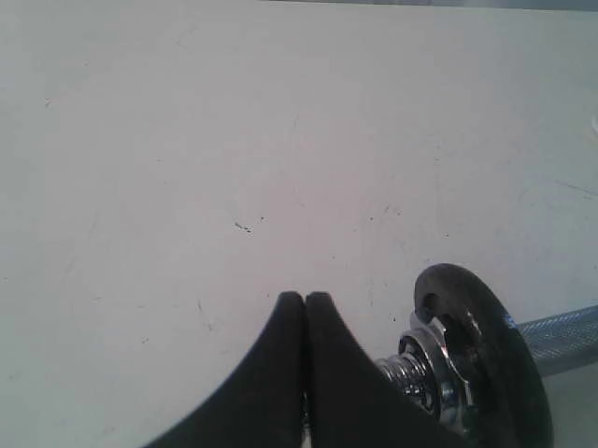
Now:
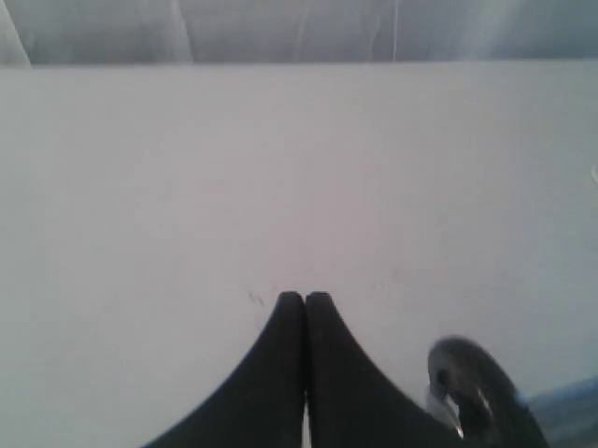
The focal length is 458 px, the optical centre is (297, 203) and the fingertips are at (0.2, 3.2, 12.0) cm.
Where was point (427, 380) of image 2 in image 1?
[413, 306]
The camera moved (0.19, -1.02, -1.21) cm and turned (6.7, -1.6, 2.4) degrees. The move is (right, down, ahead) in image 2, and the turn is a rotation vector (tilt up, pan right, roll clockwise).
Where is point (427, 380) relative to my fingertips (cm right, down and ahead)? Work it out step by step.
Match in image 1: (413, 306)
Lens distortion: small, but the shift is too small to rely on once the turn is undone
Estimated depth ≈ 26.7 cm
Right of the camera = (x - centre x) · depth / focal length = (427 - 297) · 26.7 / 458 = 7.6 cm
Down from the camera = (y - centre y) · depth / focal length = (380 - 203) · 26.7 / 458 = 10.3 cm
Offset = (right, down, depth) - fingertips = (7.6, 10.3, 26.7) - (0.2, 3.2, 12.0) = (7.4, 7.1, 14.7) cm
Between the fingers? no
